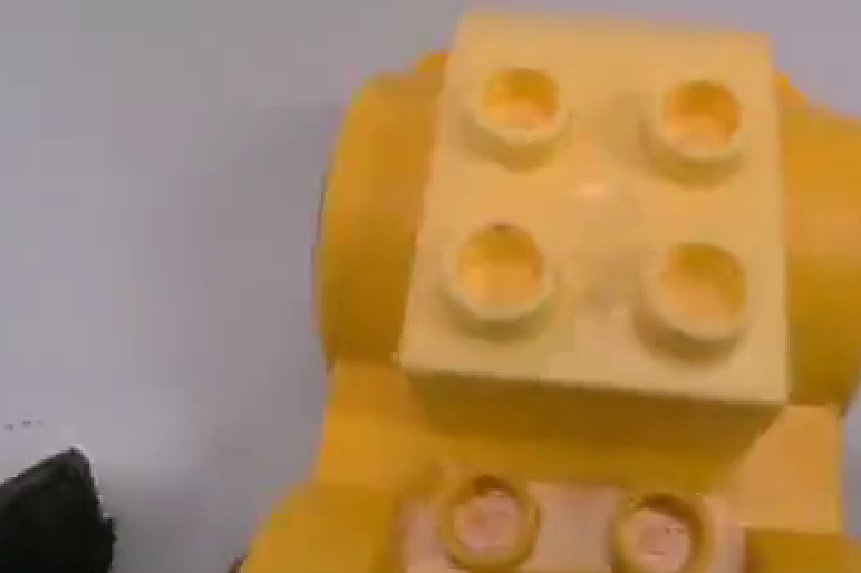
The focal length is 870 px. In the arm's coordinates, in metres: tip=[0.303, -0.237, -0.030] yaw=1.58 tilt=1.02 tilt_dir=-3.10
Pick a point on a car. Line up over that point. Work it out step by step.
Car: at (375, 244)
Spot straight below the gripper: (527, 498)
Gap right in the image ~ -0.014 m
Gap up in the image ~ 0.019 m
Image right, in the arm's axes = (cos(yaw), sin(yaw)) = (cos(1.58), sin(1.58)) = (-0.009, 1.000)
Image up, in the arm's axes = (-sin(yaw), cos(yaw)) = (-1.000, -0.009)
Move = gap right * image right + gap up * image up = -0.014 * (-0.009, 1.000) + 0.019 * (-1.000, -0.009) = (-0.019, -0.014) m
Target = tip + move = (0.303, -0.237) + (-0.019, -0.014) = (0.284, -0.251) m
Distance to move = sqrt((-0.019)**2 + (-0.014)**2) = 0.024 m
Lined up already (within 0.02 m)? 0.024 >= 0.02, so no
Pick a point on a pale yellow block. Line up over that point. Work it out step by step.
Pale yellow block: at (601, 219)
Spot straight below the gripper: (527, 498)
Gap right in the image ~ 0.008 m
Gap up in the image ~ 0.017 m
Image right, in the arm's axes = (cos(yaw), sin(yaw)) = (cos(1.58), sin(1.58)) = (-0.009, 1.000)
Image up, in the arm's axes = (-sin(yaw), cos(yaw)) = (-1.000, -0.009)
Move = gap right * image right + gap up * image up = 0.008 * (-0.009, 1.000) + 0.017 * (-1.000, -0.009) = (-0.017, 0.008) m
Target = tip + move = (0.303, -0.237) + (-0.017, 0.008) = (0.286, -0.229) m
Distance to move = sqrt((-0.017)**2 + 0.008**2) = 0.019 m
Lined up already (within 0.02 m)? 0.019 < 0.02, so yes
